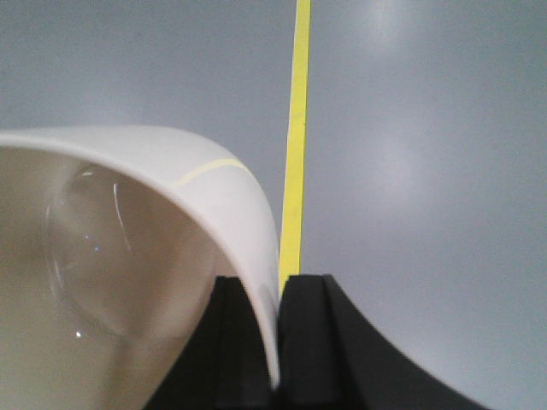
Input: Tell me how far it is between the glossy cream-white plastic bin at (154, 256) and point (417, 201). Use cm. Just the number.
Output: 115
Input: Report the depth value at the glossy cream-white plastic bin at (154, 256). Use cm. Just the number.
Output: 18
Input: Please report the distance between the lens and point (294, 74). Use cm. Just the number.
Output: 154
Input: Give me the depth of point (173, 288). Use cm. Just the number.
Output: 18
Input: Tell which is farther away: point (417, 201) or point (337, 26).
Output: point (337, 26)
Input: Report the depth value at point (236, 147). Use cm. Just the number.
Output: 137
